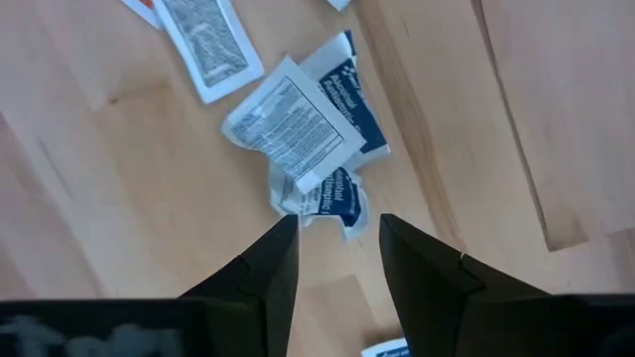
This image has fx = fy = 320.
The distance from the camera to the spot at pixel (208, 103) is 14.8 cm.
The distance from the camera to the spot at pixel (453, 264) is 6.9 cm.
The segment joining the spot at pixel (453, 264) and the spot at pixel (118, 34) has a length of 16.5 cm.
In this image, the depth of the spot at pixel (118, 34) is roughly 14.5 cm.
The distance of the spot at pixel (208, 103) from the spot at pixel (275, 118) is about 3.3 cm.
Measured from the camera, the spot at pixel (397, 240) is 8.8 cm away.
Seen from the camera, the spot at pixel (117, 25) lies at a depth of 14.4 cm.
